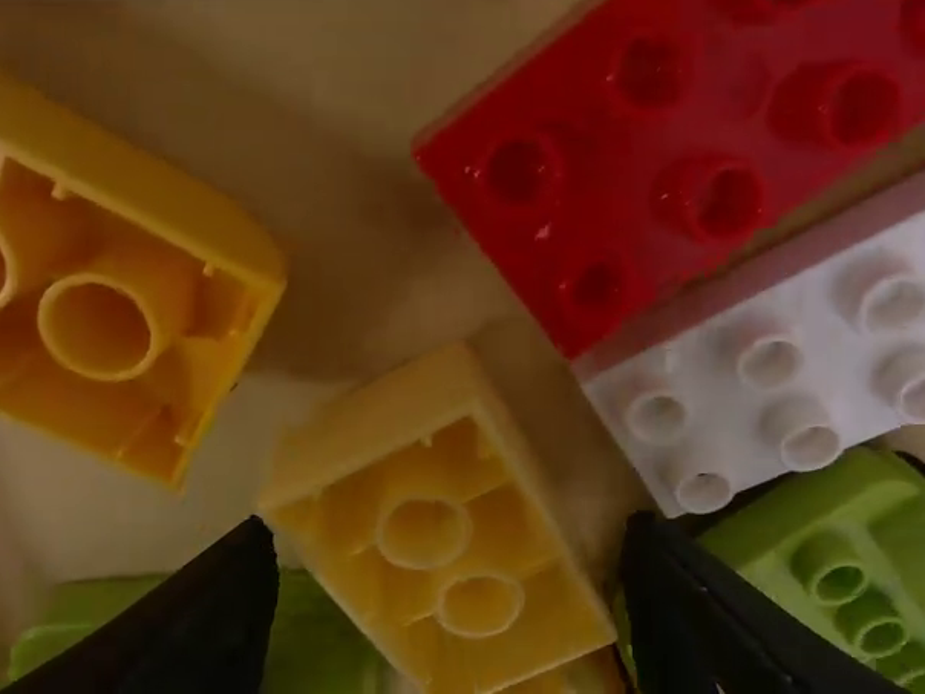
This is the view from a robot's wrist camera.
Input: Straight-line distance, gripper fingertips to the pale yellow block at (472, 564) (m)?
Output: 0.008 meters
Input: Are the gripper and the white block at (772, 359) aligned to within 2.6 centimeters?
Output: No
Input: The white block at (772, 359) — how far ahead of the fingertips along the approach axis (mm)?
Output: 5 millimeters
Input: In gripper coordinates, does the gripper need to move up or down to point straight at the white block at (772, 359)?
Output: Up
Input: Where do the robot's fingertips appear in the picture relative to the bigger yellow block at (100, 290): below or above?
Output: Below
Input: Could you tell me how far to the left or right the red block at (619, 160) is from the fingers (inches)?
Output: Right by 0.8 inches
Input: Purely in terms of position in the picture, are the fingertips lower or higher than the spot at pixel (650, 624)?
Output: Higher
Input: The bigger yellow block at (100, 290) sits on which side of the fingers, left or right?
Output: Left
